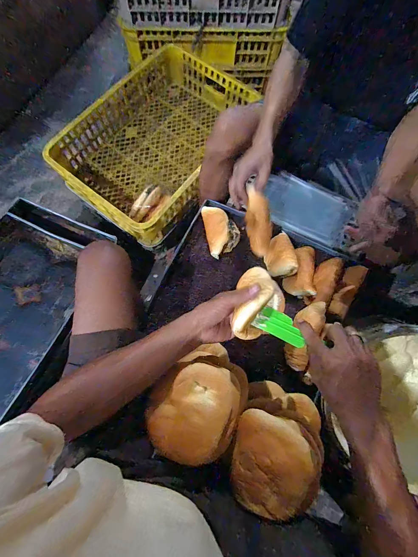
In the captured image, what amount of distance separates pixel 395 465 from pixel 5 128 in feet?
4.769

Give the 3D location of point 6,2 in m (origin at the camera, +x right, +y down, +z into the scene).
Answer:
(-0.637, -0.870, 0.854)

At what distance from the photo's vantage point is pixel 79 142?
0.884 m

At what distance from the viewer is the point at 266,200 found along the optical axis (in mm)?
603

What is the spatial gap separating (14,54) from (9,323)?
3.038 feet

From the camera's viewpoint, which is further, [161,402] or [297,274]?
[297,274]

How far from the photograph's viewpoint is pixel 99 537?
0.260 meters

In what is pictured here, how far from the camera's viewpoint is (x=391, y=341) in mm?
753

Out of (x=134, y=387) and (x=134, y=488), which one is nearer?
(x=134, y=488)

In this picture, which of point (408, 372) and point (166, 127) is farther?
point (166, 127)

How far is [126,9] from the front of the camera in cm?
90.7

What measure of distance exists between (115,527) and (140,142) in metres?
1.041

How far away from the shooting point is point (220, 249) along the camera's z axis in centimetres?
68.2

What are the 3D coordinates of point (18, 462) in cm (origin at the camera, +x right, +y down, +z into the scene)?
(-19.0, 18.3, 27.0)

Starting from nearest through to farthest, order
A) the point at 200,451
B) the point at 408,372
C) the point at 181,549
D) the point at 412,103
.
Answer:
the point at 181,549, the point at 200,451, the point at 412,103, the point at 408,372

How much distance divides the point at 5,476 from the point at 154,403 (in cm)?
20.7

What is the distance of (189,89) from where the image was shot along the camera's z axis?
1019mm

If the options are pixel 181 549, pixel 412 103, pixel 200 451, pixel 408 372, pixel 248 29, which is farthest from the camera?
pixel 248 29

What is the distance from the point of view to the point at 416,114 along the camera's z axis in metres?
0.608

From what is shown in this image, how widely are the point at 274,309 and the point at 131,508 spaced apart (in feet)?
1.053

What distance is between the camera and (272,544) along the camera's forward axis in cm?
41.4

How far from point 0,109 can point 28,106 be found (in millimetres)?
106

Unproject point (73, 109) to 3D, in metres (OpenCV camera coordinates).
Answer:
(-0.589, -0.733, 1.178)
